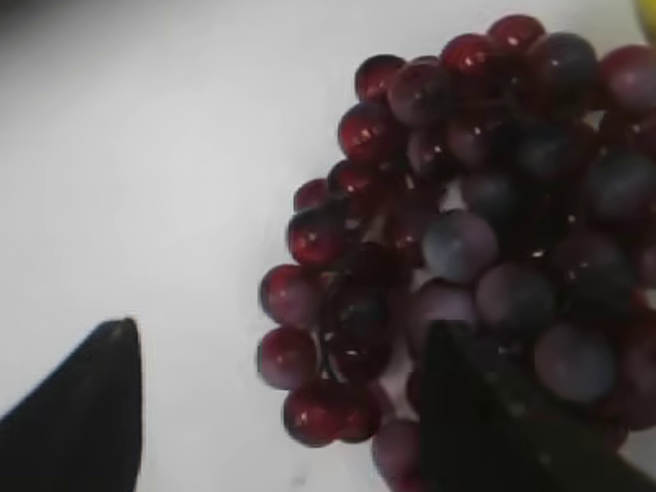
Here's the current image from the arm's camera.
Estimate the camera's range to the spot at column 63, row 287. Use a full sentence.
In this image, the depth of the spot at column 63, row 287 is roughly 289 millimeters.

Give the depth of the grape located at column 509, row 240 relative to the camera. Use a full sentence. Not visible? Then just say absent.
Looking through the camera, the grape located at column 509, row 240 is about 232 millimeters away.

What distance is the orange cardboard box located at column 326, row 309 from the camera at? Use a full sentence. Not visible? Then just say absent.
absent

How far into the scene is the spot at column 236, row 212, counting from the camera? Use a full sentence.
In camera coordinates, the spot at column 236, row 212 has a depth of 284 millimeters.

